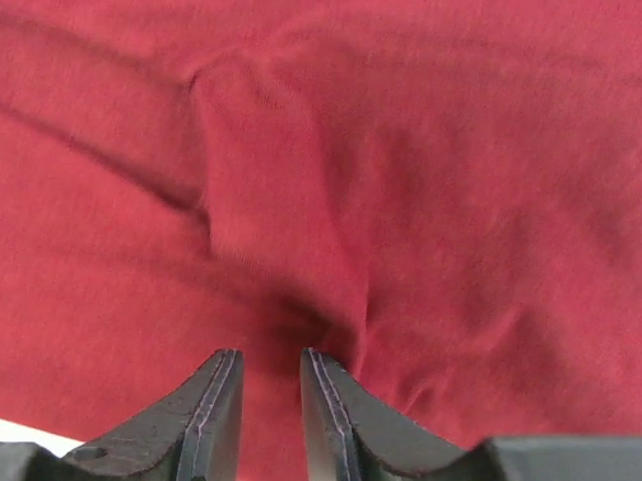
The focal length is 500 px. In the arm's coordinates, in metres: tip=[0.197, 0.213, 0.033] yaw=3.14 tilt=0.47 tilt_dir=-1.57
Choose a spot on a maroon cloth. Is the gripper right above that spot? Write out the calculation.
Maroon cloth: at (420, 185)
Spot straight below the gripper: (263, 318)
Gap right in the image ~ 0.047 m
Gap up in the image ~ 0.047 m
Image right, in the arm's axes = (cos(yaw), sin(yaw)) = (cos(3.14), sin(3.14)) = (-1.000, 0.002)
Image up, in the arm's axes = (-sin(yaw), cos(yaw)) = (-0.002, -1.000)
Move = gap right * image right + gap up * image up = 0.047 * (-1.000, 0.002) + 0.047 * (-0.002, -1.000) = (-0.047, -0.047) m
Goal = tip + move = (0.197, 0.213) + (-0.047, -0.047) = (0.150, 0.166) m
Length of the move = sqrt((-0.047)**2 + (-0.047)**2) = 0.066 m
Lined up (within 0.02 m)? 0.066 >= 0.02, so no
